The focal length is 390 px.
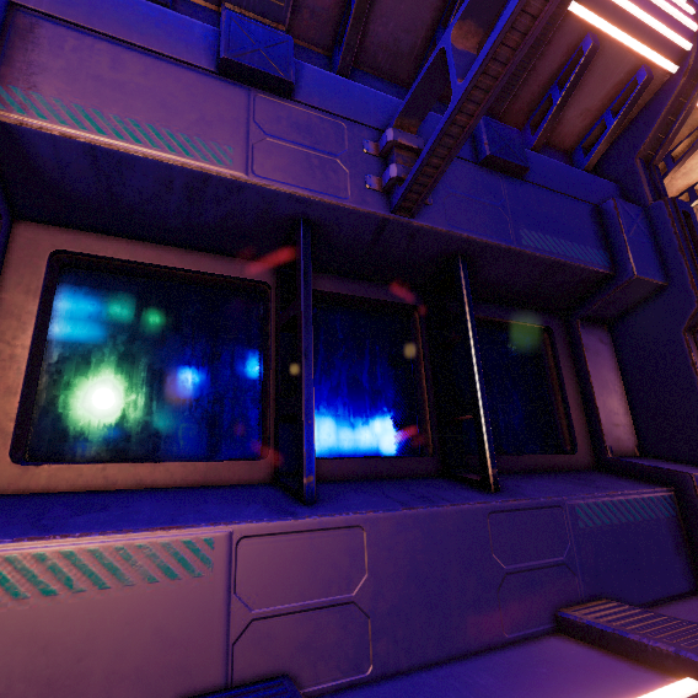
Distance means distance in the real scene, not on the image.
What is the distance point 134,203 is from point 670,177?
5002mm

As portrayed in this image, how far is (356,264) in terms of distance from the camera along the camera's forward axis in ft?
9.02

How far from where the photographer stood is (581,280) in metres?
3.31

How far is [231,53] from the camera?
218 centimetres

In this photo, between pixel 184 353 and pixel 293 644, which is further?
pixel 184 353

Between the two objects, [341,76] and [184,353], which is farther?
[341,76]

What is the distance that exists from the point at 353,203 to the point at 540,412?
2436 millimetres

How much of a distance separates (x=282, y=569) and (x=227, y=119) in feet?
7.44

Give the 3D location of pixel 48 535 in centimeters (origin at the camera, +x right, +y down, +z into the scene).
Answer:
(-105, 65, 133)

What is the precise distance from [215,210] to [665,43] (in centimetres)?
387

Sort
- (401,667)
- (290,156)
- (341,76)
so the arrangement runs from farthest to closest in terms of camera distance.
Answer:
(341,76), (290,156), (401,667)

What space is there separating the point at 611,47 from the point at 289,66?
8.82ft

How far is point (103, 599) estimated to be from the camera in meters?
1.33

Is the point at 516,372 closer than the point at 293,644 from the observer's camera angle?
No

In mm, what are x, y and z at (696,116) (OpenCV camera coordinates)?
(3316, -2219, 3878)

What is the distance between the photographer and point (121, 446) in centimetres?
209

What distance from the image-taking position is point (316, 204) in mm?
2294

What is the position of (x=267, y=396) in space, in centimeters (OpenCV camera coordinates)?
(-51, 30, 241)

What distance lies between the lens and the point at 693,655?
4.98 feet

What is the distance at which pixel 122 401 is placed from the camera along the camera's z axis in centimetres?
217

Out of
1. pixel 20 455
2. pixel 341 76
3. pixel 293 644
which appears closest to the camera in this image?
pixel 293 644

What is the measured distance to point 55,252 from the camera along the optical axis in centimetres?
213

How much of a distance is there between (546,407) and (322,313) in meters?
2.19
